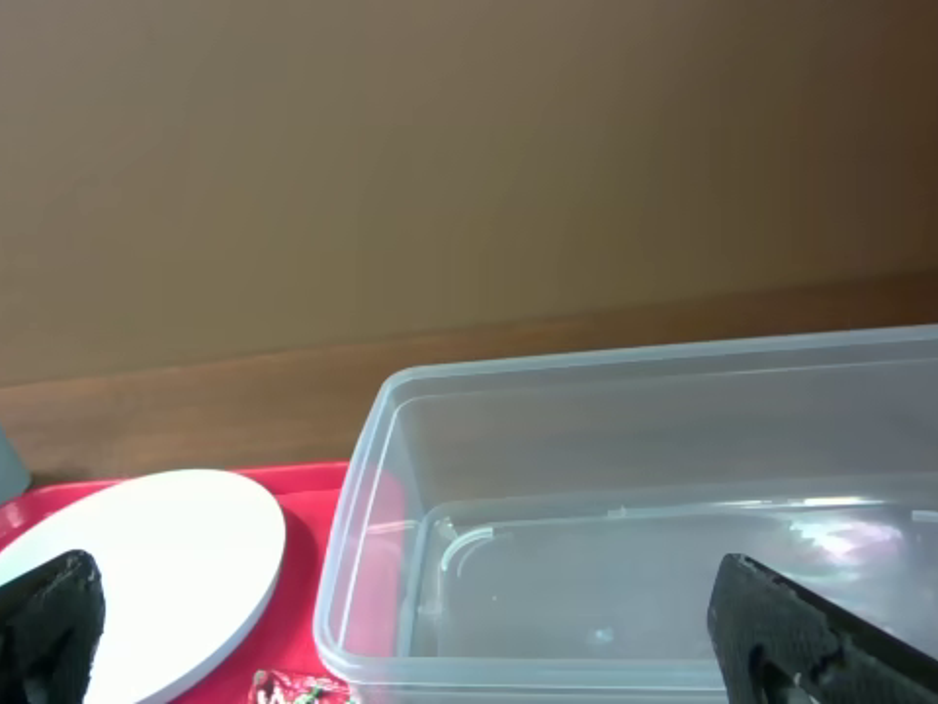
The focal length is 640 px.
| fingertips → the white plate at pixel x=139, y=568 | 33.7 cm |
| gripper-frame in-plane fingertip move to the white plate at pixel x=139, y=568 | left: 16.1 cm; down: 20.3 cm |
